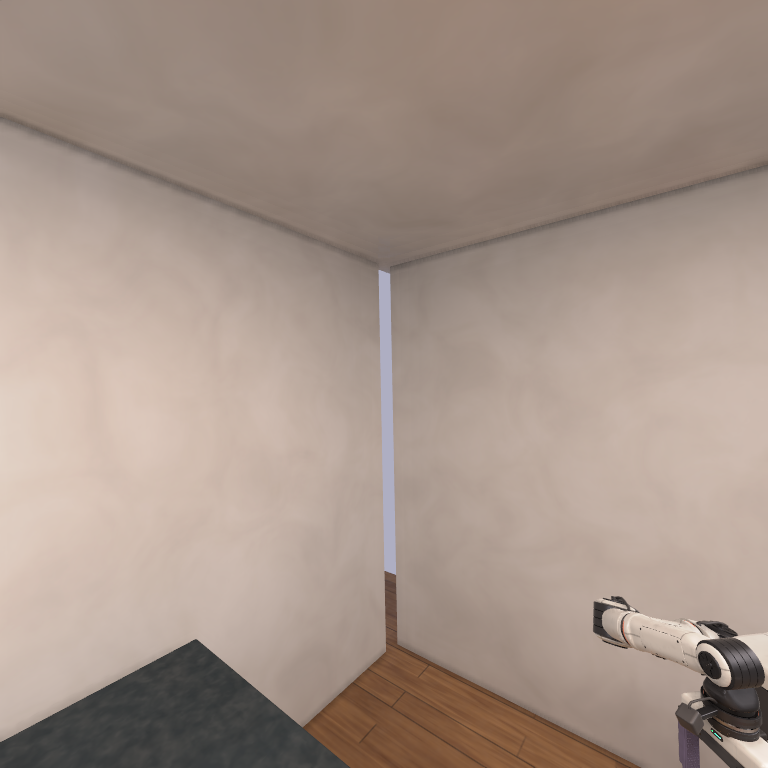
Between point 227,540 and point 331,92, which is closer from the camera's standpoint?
point 331,92

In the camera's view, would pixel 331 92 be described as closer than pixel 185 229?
Yes

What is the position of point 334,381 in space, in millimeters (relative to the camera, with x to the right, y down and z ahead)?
(-283, -14, 2156)

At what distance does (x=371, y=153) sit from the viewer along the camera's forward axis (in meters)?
1.32

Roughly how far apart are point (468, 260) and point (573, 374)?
0.88m

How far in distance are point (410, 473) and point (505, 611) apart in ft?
3.01

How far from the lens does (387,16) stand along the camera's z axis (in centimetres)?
83.4

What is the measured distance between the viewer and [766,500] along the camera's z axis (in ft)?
4.73

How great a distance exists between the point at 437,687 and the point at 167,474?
1940 millimetres

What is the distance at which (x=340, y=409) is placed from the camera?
218.9 cm

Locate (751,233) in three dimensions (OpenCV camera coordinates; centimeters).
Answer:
(142.8, -58.5, 146.5)

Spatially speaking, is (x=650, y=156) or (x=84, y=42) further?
(x=650, y=156)

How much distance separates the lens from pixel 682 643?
2.085ft

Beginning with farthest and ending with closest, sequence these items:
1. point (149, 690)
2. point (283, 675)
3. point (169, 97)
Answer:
point (283, 675) > point (149, 690) > point (169, 97)

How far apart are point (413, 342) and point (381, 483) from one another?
0.94 m

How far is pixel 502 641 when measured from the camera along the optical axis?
2088 mm

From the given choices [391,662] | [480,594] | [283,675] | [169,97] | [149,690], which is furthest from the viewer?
[391,662]

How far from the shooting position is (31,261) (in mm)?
1158

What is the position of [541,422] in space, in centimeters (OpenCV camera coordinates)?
(81.6, 19.9, 195.4)

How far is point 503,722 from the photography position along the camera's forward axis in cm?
193.4

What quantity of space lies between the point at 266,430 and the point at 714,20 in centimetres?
192.5

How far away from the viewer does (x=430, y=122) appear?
1172 mm

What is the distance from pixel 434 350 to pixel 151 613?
1.85 meters
